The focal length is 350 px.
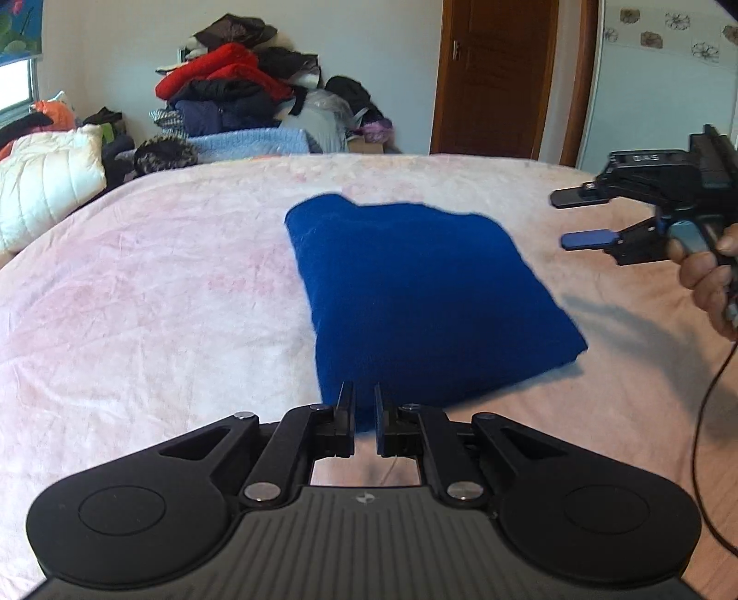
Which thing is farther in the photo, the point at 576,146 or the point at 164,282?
the point at 576,146

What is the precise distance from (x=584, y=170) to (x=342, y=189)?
4.183 feet

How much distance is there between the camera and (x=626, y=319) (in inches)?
11.69

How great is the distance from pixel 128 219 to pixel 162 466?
0.47 m

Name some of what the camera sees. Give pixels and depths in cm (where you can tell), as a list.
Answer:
- bedspread (151,295): 28.6 cm
- folded royal-blue fleece garment (425,295)

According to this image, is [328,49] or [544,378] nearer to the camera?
[544,378]

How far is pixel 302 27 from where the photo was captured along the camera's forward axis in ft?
5.17

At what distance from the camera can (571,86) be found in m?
1.72

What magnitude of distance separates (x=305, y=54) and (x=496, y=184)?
5.673 ft

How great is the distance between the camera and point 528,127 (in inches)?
81.14

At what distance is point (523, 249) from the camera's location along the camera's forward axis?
0.38 meters

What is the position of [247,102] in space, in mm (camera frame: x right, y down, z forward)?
(-528, -917, 1306)

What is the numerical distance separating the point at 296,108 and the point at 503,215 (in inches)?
60.38

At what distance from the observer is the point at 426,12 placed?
1.56 m

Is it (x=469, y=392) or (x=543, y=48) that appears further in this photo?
(x=543, y=48)

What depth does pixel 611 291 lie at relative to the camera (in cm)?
33.3

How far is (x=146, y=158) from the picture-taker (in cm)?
55.7

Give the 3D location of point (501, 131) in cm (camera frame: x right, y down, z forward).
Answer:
(96.6, -122.9, 208.2)
